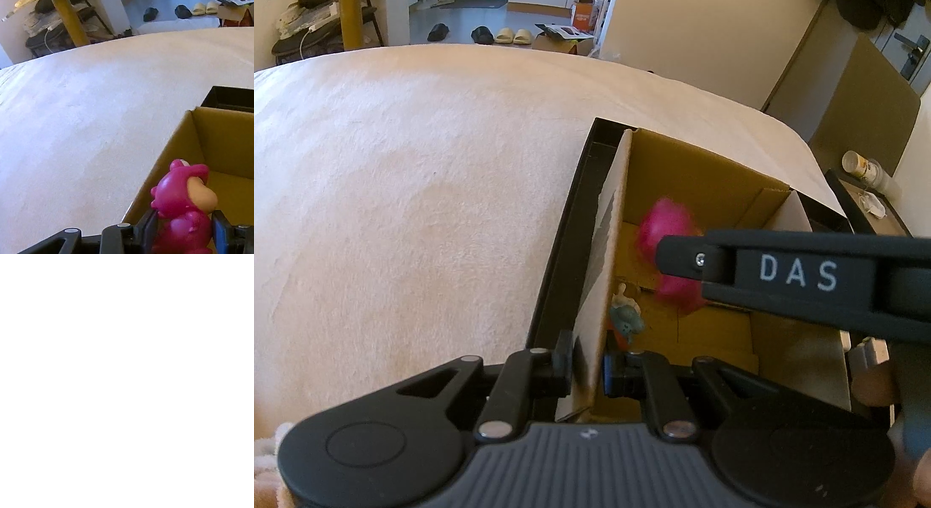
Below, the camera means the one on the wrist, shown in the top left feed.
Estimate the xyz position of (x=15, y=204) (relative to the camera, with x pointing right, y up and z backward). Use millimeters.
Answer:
(-207, -128, -385)

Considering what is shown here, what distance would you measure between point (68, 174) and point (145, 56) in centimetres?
32.2

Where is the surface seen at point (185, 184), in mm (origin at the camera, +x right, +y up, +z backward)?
(31, -31, -125)

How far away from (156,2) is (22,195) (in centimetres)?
241.8

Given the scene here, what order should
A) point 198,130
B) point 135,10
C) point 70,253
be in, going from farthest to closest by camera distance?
1. point 135,10
2. point 198,130
3. point 70,253

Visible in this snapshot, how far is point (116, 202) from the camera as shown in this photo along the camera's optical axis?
29.8cm

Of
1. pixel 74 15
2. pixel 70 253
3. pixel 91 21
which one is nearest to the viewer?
pixel 70 253

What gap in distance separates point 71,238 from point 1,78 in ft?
3.763

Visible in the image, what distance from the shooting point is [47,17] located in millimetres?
1510

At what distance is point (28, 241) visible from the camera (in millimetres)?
317

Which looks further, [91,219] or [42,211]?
[42,211]

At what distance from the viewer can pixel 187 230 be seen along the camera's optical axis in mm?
111

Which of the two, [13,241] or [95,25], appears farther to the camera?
[95,25]

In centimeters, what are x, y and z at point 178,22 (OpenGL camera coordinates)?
(33.9, 78.5, -165.1)

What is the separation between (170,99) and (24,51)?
5.074 feet

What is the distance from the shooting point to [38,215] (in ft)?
1.120

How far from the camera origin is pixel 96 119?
0.447 m

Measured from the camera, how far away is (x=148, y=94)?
435 millimetres

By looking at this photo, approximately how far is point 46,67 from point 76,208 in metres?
0.616

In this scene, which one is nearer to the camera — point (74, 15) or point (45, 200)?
point (45, 200)

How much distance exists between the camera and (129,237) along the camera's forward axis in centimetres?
9.4

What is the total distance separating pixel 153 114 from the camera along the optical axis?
0.390 m

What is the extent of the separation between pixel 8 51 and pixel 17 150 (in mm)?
1308
